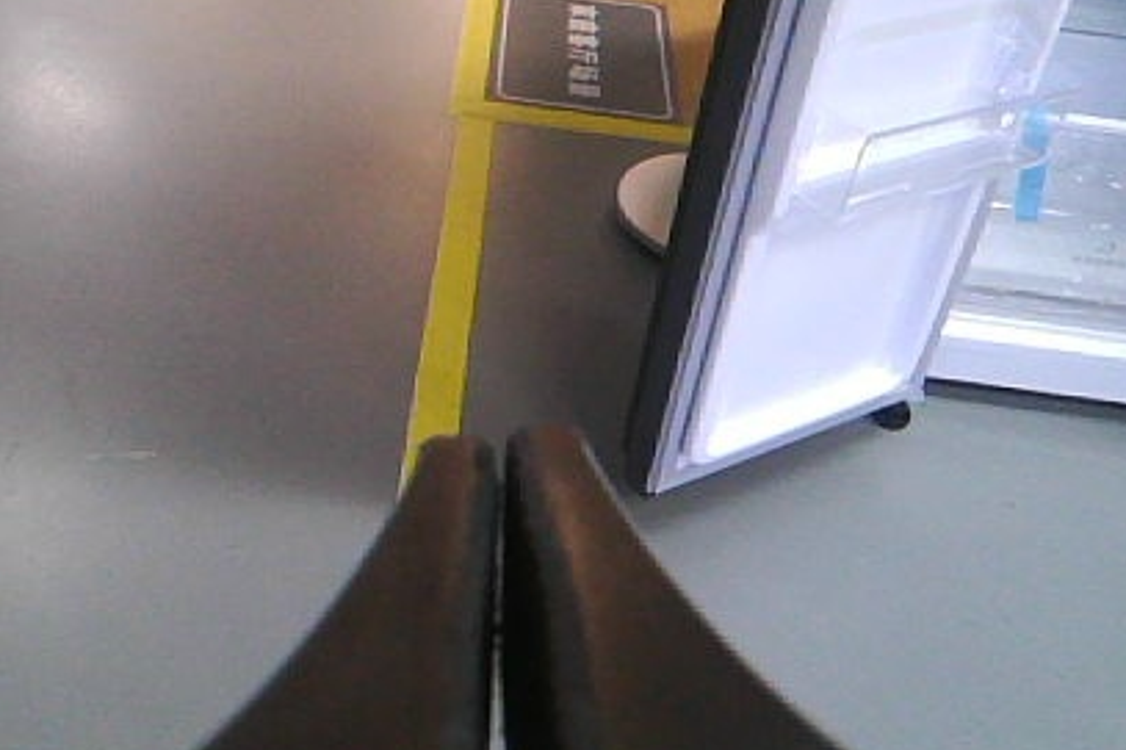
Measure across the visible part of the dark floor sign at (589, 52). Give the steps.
True size: about 28.5 cm
Edge pixels: (498, 41), (669, 62)
Apparent size = sqrt((669 - 498)^2 + (62 - 41)^2) = 172 px
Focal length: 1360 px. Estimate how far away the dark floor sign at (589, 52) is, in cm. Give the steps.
Depth = focal length * true size / apparent size = 1360 * 28.5 / 172 = 225.3 cm
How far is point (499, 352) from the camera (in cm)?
156.9
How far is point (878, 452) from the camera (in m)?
1.500
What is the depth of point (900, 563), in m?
1.364
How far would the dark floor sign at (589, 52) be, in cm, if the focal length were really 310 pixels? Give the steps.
Depth = focal length * true size / apparent size = 310 * 28.5 / 172 = 51.4 cm
